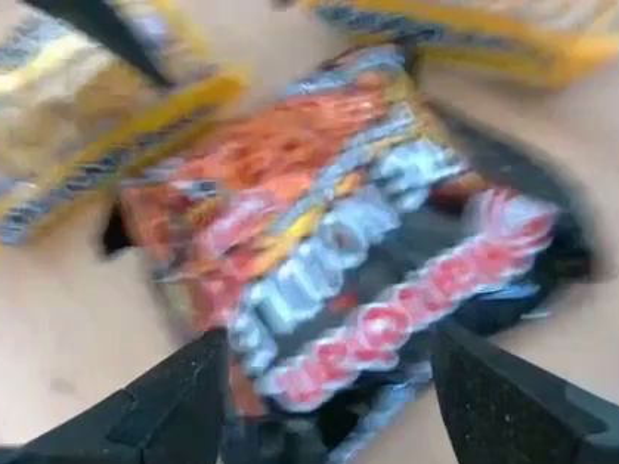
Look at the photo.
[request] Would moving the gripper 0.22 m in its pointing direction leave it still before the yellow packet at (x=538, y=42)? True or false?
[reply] false
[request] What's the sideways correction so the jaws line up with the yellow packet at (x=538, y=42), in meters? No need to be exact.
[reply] 0.08 m right
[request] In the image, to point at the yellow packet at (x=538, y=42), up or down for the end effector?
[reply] up
